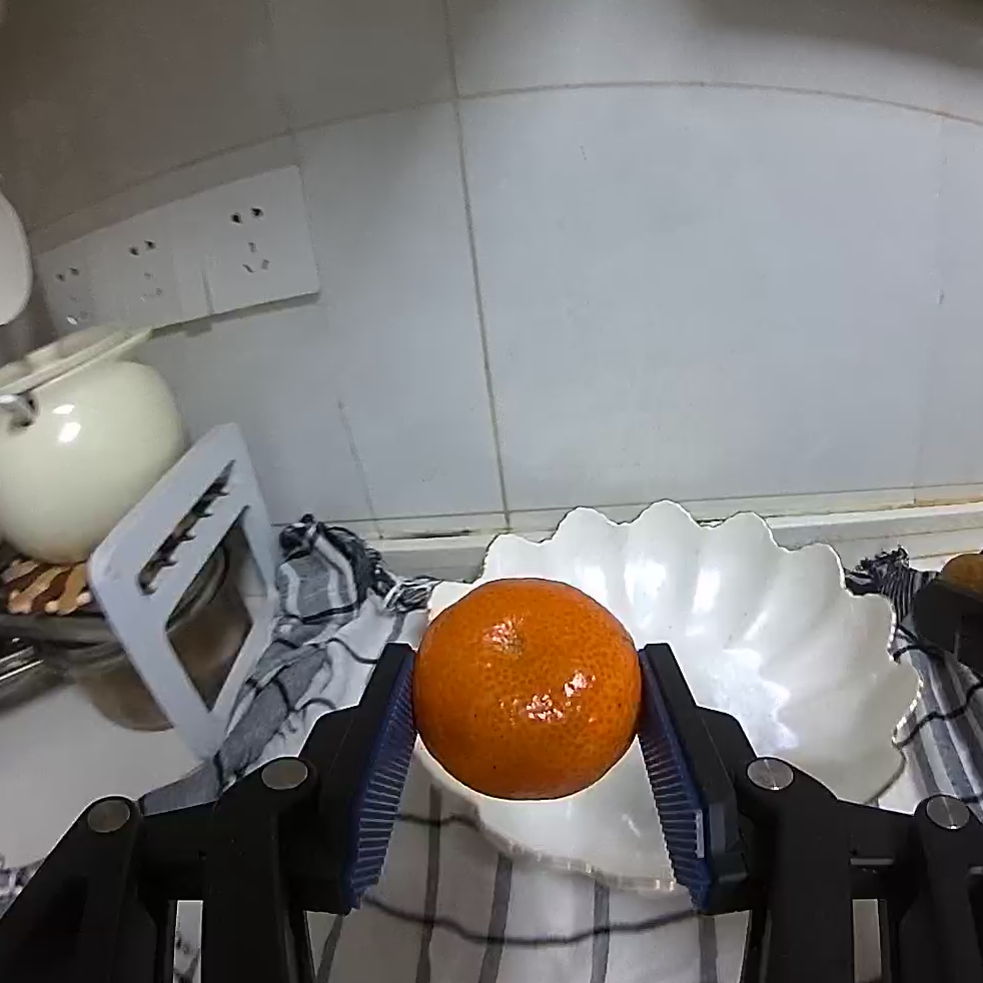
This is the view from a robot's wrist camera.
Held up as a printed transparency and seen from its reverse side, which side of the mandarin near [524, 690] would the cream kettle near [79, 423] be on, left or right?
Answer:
right
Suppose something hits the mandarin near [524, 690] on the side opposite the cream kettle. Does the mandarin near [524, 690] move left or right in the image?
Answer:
left
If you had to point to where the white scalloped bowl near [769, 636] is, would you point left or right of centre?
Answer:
right
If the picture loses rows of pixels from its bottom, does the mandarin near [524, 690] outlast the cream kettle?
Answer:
no
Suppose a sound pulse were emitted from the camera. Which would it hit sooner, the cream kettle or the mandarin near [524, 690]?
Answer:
the mandarin
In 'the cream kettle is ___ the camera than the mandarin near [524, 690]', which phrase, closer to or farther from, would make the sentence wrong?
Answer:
closer to
